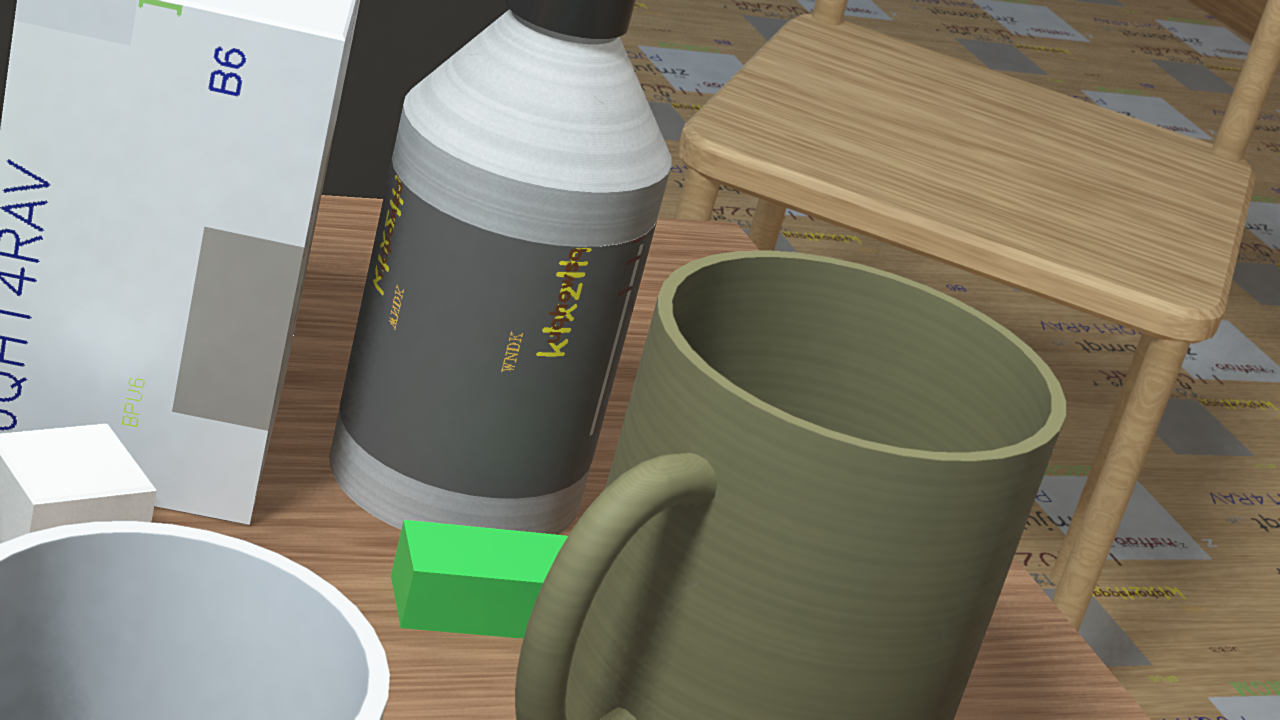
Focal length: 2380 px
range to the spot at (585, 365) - 57.9 centimeters
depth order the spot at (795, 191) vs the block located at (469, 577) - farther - the spot at (795, 191)
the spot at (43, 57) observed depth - 52.1 centimeters
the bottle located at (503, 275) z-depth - 55.8 centimeters
